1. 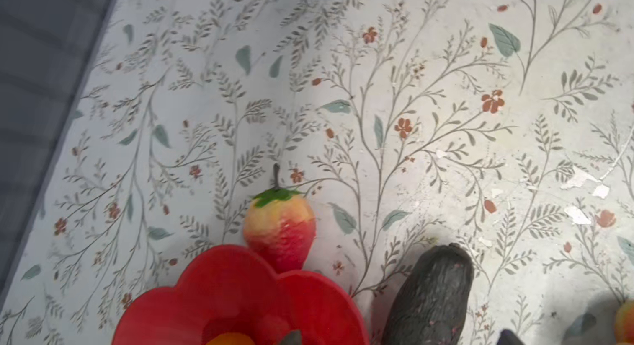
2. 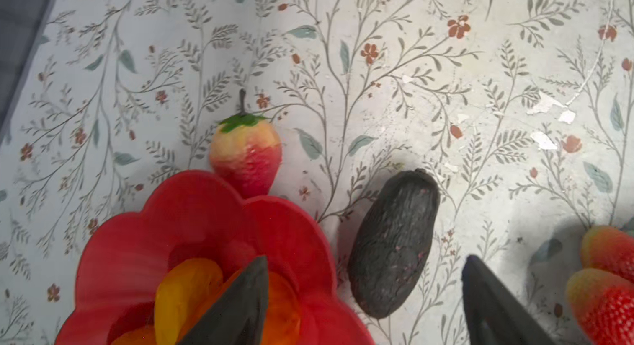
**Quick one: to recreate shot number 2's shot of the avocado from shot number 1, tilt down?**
Yes

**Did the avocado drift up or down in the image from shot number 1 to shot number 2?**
Up

